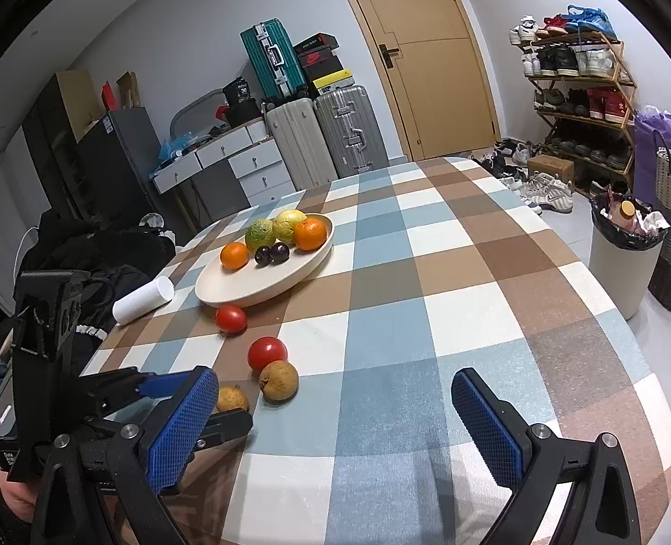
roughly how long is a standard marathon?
a marathon is about 42 kilometres long.

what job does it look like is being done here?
seemingly gathering fruit onto a dish

How far is the cream plate at <239, 287> away from the white roll at <144, 300>?
0.188m.

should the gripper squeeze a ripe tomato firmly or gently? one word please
gently

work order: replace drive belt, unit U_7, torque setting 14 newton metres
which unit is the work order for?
the work order is for unit U_7.

what depth is the cream plate at <239, 287> at
0.346m.

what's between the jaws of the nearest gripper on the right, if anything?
nothing, it looks empty

